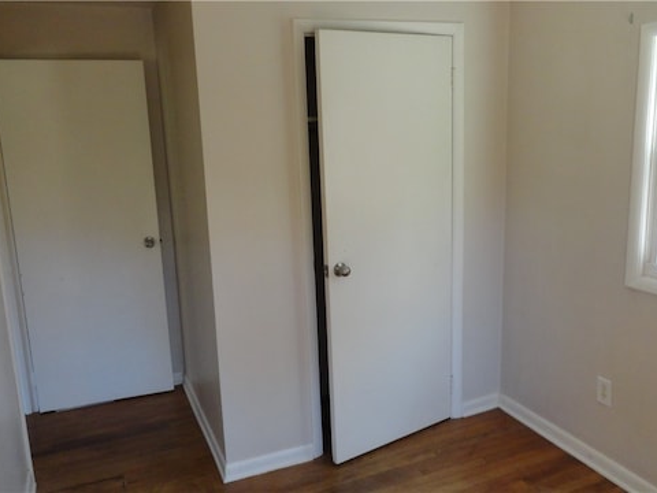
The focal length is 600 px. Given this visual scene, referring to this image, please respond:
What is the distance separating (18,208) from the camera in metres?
3.22

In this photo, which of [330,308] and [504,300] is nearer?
[330,308]

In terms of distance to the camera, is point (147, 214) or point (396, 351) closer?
point (396, 351)

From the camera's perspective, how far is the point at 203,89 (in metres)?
2.37

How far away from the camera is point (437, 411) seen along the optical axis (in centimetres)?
308

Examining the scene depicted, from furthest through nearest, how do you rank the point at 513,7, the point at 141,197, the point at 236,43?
the point at 141,197 > the point at 513,7 > the point at 236,43

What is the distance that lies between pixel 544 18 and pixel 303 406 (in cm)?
207

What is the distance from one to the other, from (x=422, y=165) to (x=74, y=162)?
1869 mm

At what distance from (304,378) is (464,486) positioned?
0.84 meters

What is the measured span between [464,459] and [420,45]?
1899 mm

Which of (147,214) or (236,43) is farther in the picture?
(147,214)

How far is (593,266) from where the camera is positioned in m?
2.55

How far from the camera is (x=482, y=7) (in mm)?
2820

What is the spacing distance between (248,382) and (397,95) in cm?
142

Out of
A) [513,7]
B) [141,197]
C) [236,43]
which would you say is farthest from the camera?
[141,197]

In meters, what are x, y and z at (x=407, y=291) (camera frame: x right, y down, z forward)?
(0.37, 0.21, 2.83)

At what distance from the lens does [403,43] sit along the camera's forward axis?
258 centimetres

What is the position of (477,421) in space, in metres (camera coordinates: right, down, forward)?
(0.78, 0.92, 3.13)

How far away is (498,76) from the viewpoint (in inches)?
115

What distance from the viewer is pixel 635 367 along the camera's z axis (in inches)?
94.4

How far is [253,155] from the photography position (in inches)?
97.8

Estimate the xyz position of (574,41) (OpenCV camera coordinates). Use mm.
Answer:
(1043, -869, 2519)

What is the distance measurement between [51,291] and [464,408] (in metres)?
2.34
